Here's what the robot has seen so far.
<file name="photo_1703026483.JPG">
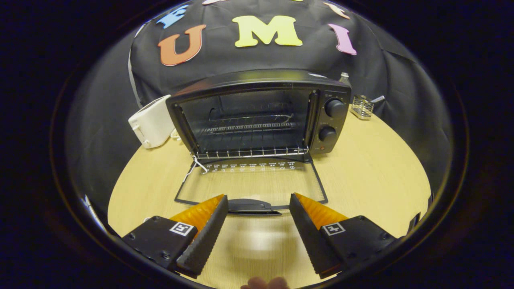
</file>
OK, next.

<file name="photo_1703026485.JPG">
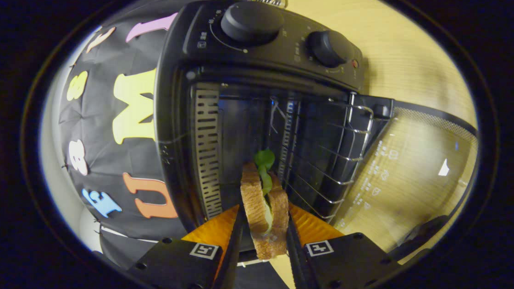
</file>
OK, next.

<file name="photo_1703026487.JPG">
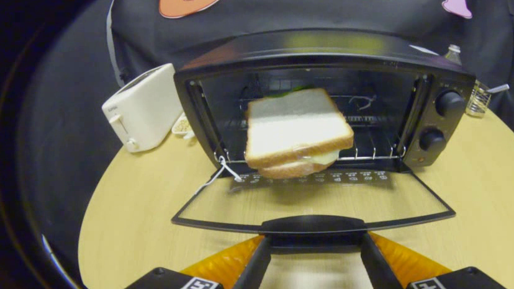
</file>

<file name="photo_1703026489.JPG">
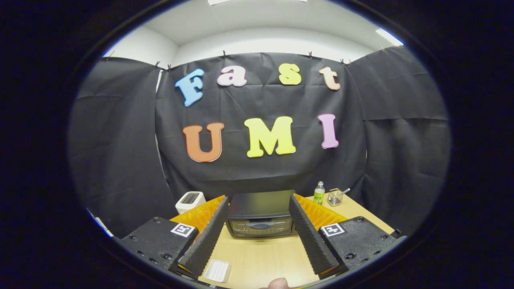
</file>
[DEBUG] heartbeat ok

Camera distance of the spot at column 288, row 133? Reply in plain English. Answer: From the lens, the spot at column 288, row 133 is about 37.9 inches away.
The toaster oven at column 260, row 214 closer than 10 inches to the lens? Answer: Nope
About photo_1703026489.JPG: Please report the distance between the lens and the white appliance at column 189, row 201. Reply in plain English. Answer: Looking through the camera, the white appliance at column 189, row 201 is about 23.1 inches away.
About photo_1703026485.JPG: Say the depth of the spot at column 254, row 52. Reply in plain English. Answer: The z-distance from the camera to the spot at column 254, row 52 is 2.8 inches.
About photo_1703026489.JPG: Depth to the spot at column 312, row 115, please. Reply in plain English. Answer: The spot at column 312, row 115 is at a depth of 38.2 inches.
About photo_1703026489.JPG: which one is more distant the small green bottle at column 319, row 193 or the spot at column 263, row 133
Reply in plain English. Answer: In terms of distance to the camera, between the small green bottle at column 319, row 193 and the spot at column 263, row 133 the larger belongs to the spot at column 263, row 133.
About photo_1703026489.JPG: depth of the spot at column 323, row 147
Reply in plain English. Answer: The camera is separated from the spot at column 323, row 147 by 37.3 inches.
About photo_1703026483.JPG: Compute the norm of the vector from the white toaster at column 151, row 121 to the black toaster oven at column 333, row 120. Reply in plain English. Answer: The white toaster at column 151, row 121 and the black toaster oven at column 333, row 120 are 20.2 inches apart.
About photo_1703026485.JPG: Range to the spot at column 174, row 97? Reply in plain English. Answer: From the lens, the spot at column 174, row 97 is about 2.9 inches away.
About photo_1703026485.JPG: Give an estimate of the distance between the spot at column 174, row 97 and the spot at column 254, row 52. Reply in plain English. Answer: The spot at column 174, row 97 and the spot at column 254, row 52 are 2.1 inches apart.
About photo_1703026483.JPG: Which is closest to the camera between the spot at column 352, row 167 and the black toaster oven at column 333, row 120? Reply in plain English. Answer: The nearer to the camera, of the spot at column 352, row 167 and the black toaster oven at column 333, row 120, is the black toaster oven at column 333, row 120.
